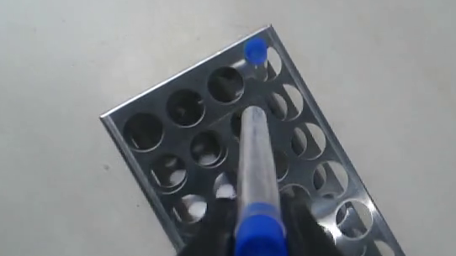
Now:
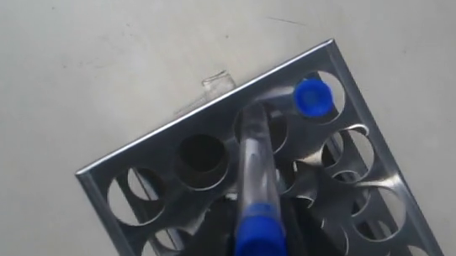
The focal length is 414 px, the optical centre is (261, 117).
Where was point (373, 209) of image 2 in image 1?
[306, 137]
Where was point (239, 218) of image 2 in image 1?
on the gripper
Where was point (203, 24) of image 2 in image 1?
[179, 31]
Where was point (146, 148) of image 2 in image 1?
[148, 99]
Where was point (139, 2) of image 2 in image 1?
[129, 16]
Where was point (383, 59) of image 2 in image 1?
[316, 52]
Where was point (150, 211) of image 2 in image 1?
[152, 142]
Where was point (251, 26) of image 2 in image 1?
[216, 31]
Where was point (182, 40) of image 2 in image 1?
[163, 43]
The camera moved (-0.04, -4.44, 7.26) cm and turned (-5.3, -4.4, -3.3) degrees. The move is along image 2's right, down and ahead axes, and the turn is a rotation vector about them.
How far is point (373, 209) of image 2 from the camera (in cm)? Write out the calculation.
Same point in image 1: (306, 137)
Lens distortion: small
Without the rotation = (306, 137) rotated by (5.3, 4.4, 3.3) degrees = (338, 102)
Disparity in y = 102 - 209 = -107 px
Pixels from centre = 102 - 117 = -15 px
Depth = (focal length · move down - pixels from centre · move ahead) / disparity = (414 · (-4.44) - (-15) · 7.26) / (-107) = (-1838.16 - (-108.9)) / (-107) = -1729.26 / (-107) = 16.2 cm
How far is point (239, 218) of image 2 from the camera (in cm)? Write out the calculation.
Same point in image 1: it moves with the camera, so can't triangulate
Depth by eye ≈ 10.0 cm
